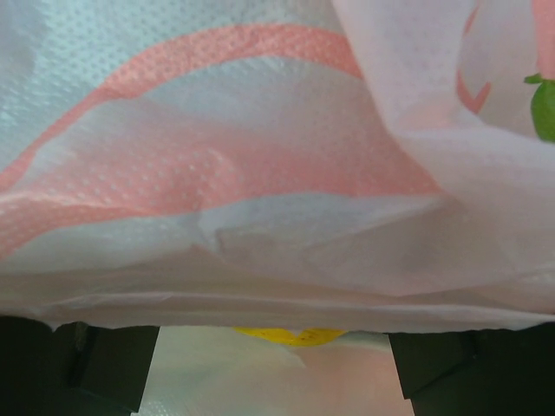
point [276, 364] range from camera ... 21 cm.
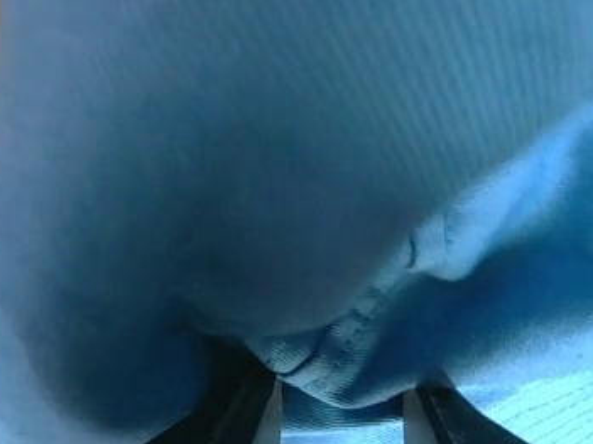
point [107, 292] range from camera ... 11 cm.
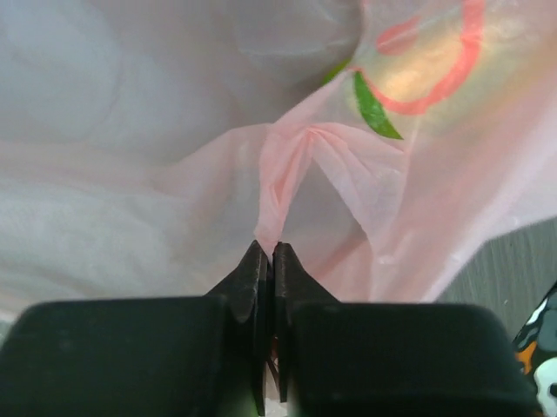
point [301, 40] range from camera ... 21 cm.
